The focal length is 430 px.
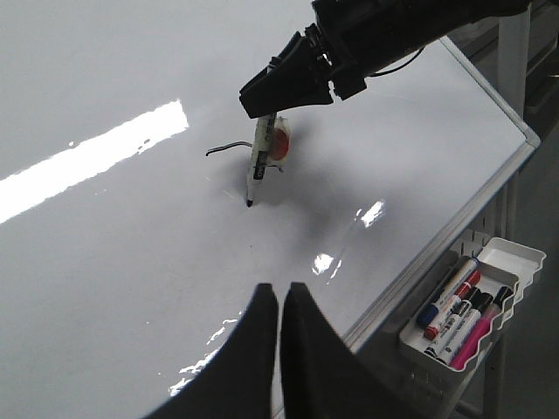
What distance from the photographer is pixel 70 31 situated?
380mm

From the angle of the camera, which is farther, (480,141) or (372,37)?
(480,141)

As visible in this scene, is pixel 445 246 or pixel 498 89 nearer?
pixel 445 246

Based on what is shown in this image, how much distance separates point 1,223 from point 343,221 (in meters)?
0.291

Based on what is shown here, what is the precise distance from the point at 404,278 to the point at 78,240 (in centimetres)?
30.1

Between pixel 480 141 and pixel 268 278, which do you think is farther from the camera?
pixel 480 141

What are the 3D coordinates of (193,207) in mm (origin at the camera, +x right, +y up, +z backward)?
(-74, -13, -369)

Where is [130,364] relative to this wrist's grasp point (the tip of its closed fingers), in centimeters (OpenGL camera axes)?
(-10.4, -8.8, -18.8)

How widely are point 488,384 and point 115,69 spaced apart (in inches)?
39.68

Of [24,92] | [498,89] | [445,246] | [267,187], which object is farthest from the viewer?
[498,89]

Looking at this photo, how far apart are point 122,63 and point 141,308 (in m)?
0.218

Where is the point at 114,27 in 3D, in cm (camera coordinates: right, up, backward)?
(-15.2, 15.2, -40.1)

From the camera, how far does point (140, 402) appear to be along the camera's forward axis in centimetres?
29.7

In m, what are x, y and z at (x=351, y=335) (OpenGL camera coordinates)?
(0.064, -0.128, -0.384)

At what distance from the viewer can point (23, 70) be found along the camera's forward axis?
1.148 ft

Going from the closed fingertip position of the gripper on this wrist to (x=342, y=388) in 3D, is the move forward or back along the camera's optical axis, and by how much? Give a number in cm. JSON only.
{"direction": "back", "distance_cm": 4.8}

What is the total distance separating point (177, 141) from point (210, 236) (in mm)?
91

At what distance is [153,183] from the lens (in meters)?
0.361

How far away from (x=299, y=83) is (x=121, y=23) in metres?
0.197

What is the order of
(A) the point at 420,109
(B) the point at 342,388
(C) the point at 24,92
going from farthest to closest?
(A) the point at 420,109
(C) the point at 24,92
(B) the point at 342,388

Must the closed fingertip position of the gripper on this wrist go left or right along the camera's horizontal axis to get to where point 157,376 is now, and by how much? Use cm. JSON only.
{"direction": "left", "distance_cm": 8.6}

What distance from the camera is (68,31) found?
0.379 meters

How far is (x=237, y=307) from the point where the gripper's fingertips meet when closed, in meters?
0.246

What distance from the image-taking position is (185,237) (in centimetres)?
35.5

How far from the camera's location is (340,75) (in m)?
0.313

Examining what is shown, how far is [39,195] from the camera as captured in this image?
0.321m

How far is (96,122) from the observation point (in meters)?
0.360
